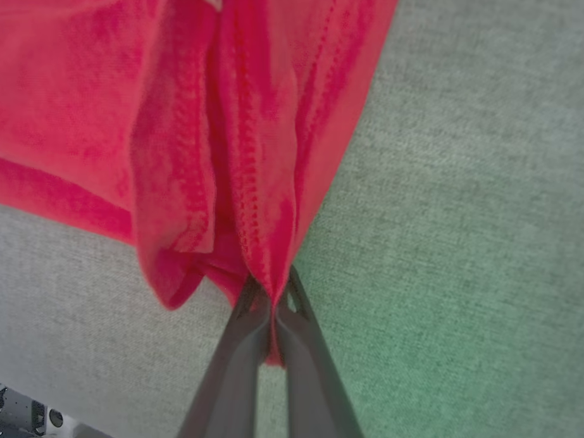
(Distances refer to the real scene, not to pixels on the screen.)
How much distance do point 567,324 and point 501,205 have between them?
0.038 m

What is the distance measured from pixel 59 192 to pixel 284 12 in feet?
0.300

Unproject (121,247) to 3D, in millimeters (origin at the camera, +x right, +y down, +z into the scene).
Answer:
(-58, 10, 102)

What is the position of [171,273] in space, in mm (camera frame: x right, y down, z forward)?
(-37, 17, 93)

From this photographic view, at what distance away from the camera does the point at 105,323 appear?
112mm

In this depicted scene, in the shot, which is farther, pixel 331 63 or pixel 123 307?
pixel 123 307

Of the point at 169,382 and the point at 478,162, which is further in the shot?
the point at 169,382

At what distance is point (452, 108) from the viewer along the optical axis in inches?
3.21

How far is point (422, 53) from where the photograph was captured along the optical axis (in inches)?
3.15

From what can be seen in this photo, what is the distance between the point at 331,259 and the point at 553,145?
0.206 ft

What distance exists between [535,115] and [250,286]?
84 mm

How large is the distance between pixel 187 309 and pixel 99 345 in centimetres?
4.5

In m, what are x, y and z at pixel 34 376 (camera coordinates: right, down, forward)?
(-0.116, 0.071, 0.129)

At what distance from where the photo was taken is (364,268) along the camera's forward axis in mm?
91

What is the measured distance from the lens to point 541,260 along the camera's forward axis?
0.280ft

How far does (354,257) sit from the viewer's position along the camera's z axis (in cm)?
9.1

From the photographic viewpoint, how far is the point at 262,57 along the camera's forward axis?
7.7 cm

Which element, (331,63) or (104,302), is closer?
(331,63)

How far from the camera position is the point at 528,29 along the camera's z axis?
0.077 m

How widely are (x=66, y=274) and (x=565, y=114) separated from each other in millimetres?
162

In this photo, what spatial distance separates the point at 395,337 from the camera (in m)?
0.094
